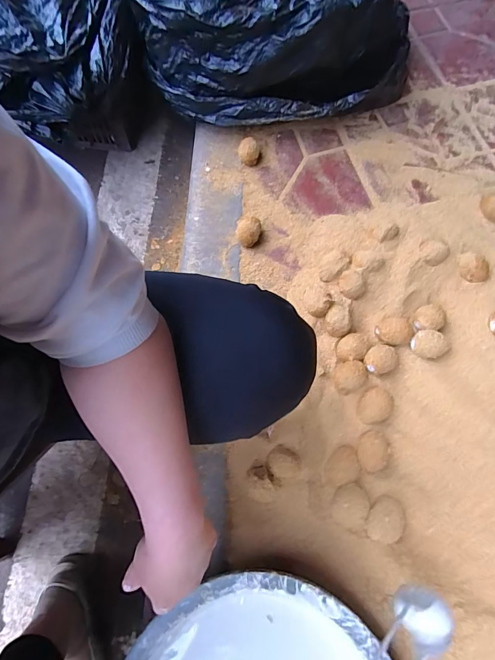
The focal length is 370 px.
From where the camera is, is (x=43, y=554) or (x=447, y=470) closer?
(x=447, y=470)

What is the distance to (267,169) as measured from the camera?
83.3 centimetres

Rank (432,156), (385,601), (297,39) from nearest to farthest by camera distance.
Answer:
1. (385,601)
2. (297,39)
3. (432,156)

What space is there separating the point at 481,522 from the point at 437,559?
8.2 cm

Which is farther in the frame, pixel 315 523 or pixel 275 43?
pixel 275 43

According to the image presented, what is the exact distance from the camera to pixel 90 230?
229 millimetres

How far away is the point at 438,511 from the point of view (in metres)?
0.589

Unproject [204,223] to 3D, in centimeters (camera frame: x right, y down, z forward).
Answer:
(-9.6, -24.3, 79.7)

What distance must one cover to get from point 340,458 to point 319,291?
11.54 inches

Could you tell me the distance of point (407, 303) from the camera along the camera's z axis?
0.731 m

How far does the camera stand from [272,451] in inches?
25.04

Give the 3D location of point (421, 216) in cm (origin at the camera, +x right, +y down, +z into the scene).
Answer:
(38.1, -25.4, 79.4)

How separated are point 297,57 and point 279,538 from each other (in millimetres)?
915

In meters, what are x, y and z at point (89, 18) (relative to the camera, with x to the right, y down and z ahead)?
(-0.329, -0.653, 0.695)

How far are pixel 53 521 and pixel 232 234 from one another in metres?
0.672

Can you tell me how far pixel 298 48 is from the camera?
2.316 feet

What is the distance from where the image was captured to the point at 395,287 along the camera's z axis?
2.398ft

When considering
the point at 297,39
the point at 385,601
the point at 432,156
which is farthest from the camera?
the point at 432,156

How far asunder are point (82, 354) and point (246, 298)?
165mm

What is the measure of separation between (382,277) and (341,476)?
0.375 metres

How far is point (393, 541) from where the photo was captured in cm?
57.7

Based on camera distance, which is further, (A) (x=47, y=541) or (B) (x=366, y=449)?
(A) (x=47, y=541)

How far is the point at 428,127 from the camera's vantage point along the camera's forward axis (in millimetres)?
883
